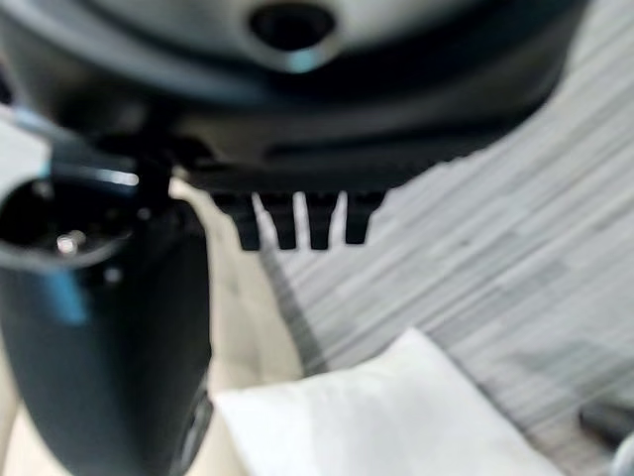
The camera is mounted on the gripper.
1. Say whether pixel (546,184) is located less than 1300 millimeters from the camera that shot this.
yes
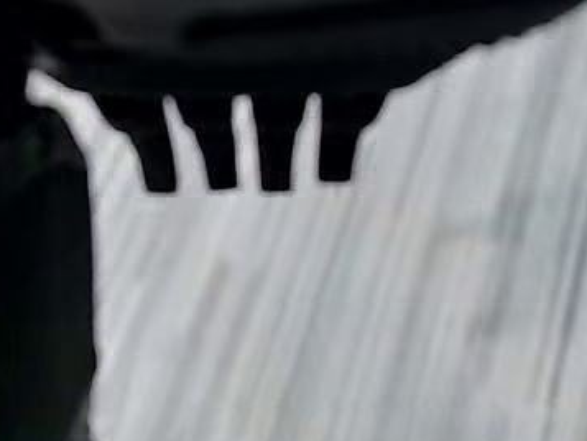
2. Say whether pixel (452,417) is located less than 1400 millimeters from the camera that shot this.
yes
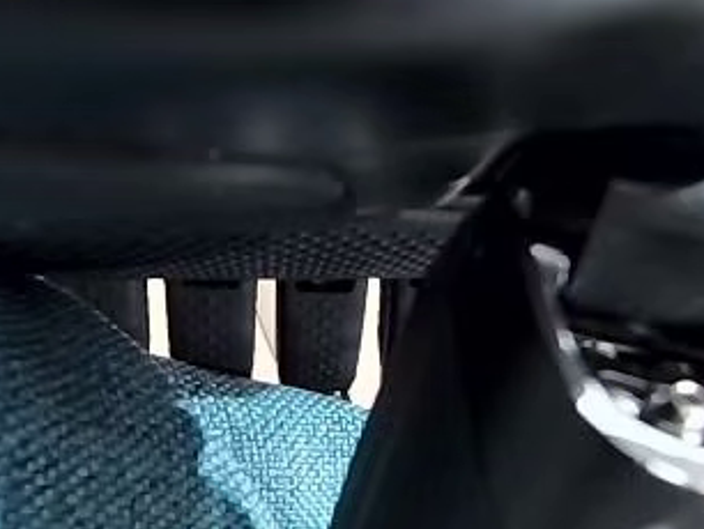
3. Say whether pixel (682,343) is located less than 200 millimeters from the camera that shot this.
yes
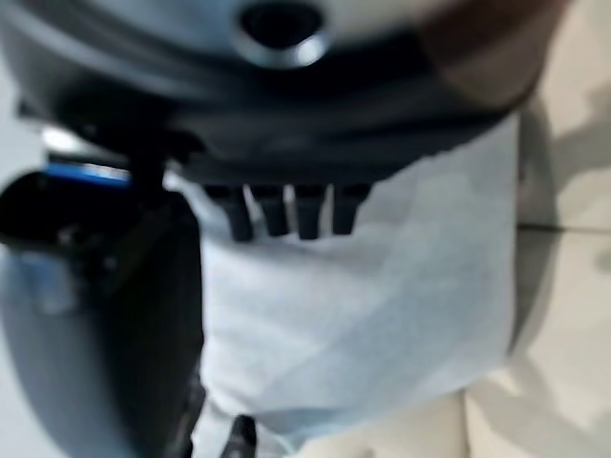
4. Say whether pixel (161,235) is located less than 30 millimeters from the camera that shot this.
no
